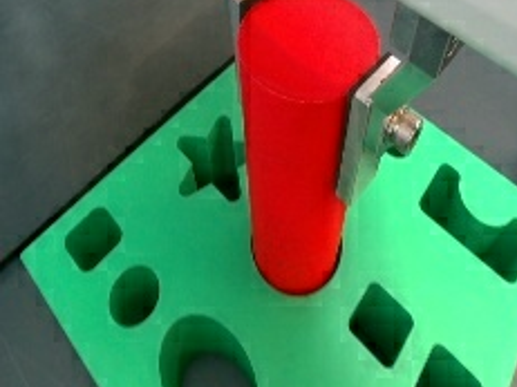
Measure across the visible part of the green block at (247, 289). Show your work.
Real size: about 25.9 cm
Endpoints: (45, 233), (515, 365)
Apparent size = sqrt((515 - 45)^2 + (365 - 233)^2) = 488 px
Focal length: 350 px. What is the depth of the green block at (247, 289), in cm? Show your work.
Distance from the camera = focal length * real size / apparent size = 350 * 25.9 / 488 = 18.6 cm
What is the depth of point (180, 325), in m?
0.184
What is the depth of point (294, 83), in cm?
11.2
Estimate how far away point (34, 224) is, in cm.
25.6
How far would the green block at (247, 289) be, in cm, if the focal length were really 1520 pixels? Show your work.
Distance from the camera = focal length * real size / apparent size = 1520 * 25.9 / 488 = 80.7 cm
